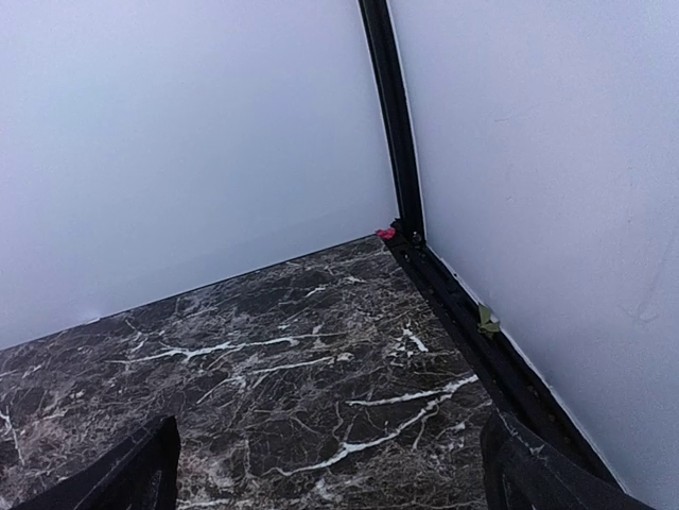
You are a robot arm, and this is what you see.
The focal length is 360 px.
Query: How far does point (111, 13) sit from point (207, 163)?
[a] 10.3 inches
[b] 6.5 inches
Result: a
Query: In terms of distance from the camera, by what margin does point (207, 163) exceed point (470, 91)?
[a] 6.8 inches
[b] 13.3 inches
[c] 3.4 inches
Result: a
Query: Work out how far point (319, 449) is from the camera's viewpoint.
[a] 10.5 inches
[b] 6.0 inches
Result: a
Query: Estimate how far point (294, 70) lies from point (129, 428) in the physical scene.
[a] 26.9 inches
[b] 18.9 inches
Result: b
